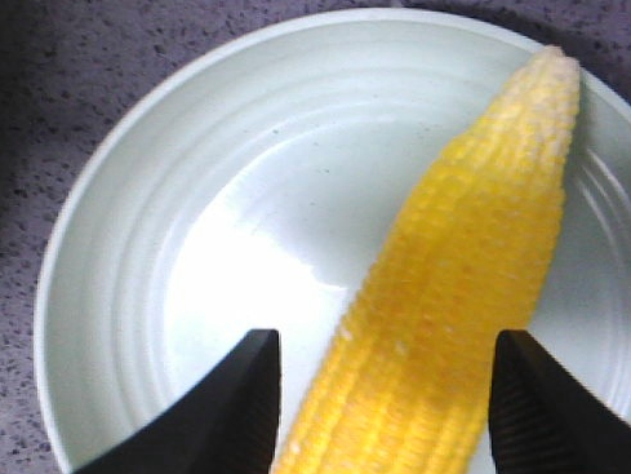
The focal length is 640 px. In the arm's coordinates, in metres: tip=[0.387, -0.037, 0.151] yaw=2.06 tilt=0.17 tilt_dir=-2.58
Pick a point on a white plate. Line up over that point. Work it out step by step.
White plate: pixel (231, 211)
Going straight down, the gripper lands at: (390, 296)
Gap right in the image ≈ -0.049 m
Gap up in the image ≈ 0.016 m
Image right, in the arm's axes = (cos(yaw), sin(yaw)) = (cos(2.06), sin(2.06)) = (-0.470, 0.883)
Image up, in the arm's axes = (-sin(yaw), cos(yaw)) = (-0.883, -0.470)
Move = gap right × image right + gap up × image up = -0.049 × (-0.470, 0.883) + 0.016 × (-0.883, -0.470) = (0.009, -0.051) m
Goal = tip + move = (0.387, -0.037) + (0.009, -0.051) = (0.396, -0.088) m
Distance to move = √(0.009² + (-0.051)²) = 0.052 m
Lined up before the move (within 0.02 m)? 0.052 ≥ 0.02, so no
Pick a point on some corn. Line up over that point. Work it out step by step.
Corn: pixel (383, 437)
Going straight down, the gripper lands at: (390, 296)
Gap right in the image ≈ -0.001 m
Gap up in the image ≈ -0.038 m
Image right, in the arm's axes = (cos(yaw), sin(yaw)) = (cos(2.06), sin(2.06)) = (-0.470, 0.883)
Image up, in the arm's axes = (-sin(yaw), cos(yaw)) = (-0.883, -0.470)
Move = gap right × image right + gap up × image up = -0.001 × (-0.470, 0.883) + (-0.038) × (-0.883, -0.470) = (0.034, 0.017) m
Goal = tip + move = (0.387, -0.037) + (0.034, 0.017) = (0.421, -0.020) m
Distance to move = √(0.034² + 0.017²) = 0.038 m
Lined up before the move (within 0.02 m)? 0.038 ≥ 0.02, so no
